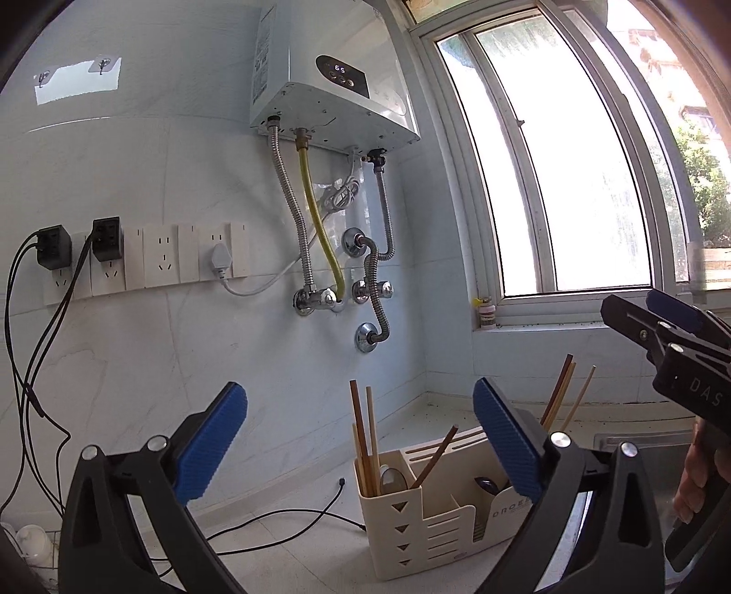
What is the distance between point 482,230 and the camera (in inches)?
26.25

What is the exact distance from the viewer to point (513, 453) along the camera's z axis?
71mm

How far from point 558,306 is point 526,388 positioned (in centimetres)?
20.5

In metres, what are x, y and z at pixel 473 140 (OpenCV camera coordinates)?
(0.307, -0.455, 0.632)

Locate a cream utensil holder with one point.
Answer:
(425, 516)

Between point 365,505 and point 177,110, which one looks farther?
point 177,110

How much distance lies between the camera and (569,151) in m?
0.492

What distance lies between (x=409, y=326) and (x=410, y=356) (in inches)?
2.97

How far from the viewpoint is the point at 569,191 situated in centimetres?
52.3

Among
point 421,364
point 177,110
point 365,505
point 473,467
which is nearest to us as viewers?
point 365,505

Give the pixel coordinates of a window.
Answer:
(571, 174)

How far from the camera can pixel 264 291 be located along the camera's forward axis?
1.431ft

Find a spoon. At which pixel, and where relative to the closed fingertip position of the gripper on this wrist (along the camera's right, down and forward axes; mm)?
(393, 480), offset (34, 154, 132)

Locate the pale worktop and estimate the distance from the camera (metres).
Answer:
(292, 498), 0.404 metres

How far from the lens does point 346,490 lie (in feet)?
1.379

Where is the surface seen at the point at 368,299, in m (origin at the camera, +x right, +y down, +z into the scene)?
(0.014, -0.014, 0.603)

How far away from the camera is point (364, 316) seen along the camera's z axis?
0.594 meters

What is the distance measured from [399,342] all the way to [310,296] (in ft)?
0.973

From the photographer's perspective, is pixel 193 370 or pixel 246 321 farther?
pixel 246 321

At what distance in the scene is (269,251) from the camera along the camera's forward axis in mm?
439

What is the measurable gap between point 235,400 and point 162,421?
33.8 cm
